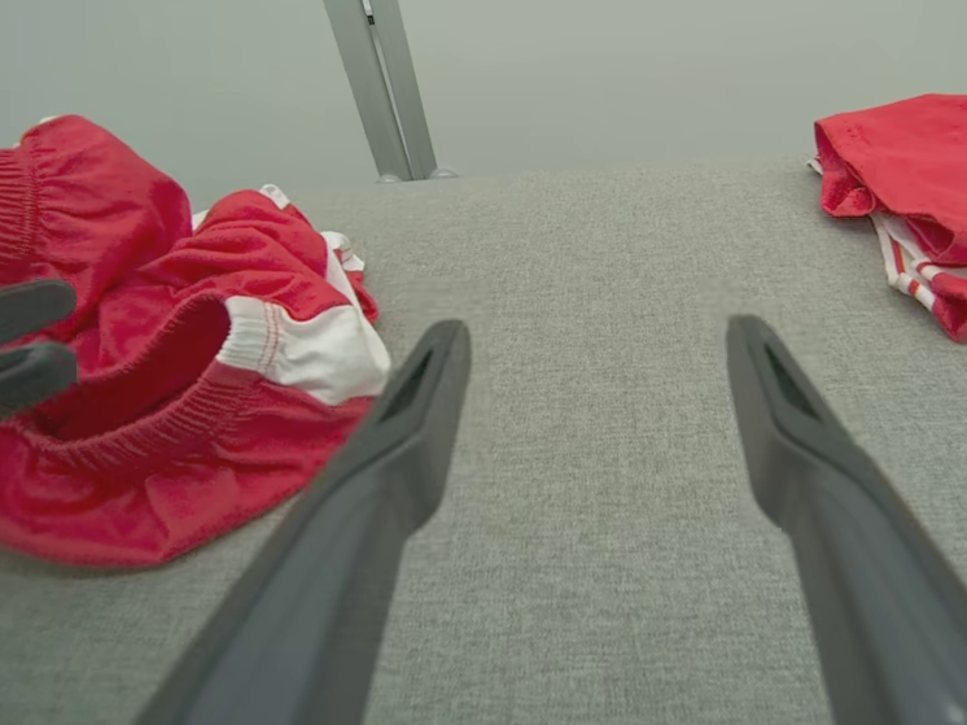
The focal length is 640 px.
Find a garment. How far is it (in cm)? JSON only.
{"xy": [219, 336], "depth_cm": 20.1}
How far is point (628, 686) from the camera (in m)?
0.164
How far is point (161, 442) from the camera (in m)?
0.196
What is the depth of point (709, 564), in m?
0.187
